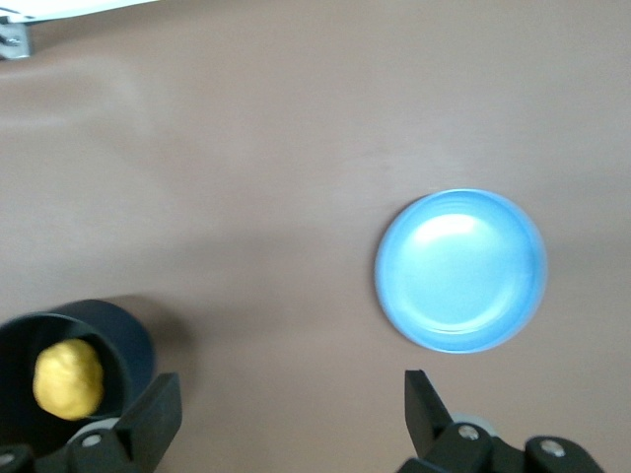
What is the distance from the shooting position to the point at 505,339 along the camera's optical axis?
454 millimetres

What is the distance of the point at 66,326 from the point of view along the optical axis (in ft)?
1.544

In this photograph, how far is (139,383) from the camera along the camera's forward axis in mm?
420

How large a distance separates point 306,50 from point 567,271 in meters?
0.423

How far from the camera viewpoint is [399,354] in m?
0.479

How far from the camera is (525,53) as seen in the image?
1.505ft

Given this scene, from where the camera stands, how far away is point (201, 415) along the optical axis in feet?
1.583

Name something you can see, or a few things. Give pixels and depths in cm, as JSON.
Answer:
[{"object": "pot", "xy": [118, 335], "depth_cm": 41.7}, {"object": "potato", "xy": [68, 378], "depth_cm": 42.9}]

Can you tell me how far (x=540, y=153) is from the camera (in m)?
0.466

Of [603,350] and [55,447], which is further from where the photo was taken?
[603,350]

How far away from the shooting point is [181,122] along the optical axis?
1.517 feet

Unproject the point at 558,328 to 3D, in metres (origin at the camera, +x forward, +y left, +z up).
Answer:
(0.478, -0.304, -0.115)

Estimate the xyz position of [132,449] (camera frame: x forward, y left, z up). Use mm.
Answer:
(111, 55, -62)

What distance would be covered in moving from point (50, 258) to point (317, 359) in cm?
35.6

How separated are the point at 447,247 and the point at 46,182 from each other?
0.499 m

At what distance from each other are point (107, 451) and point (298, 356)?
0.394 meters
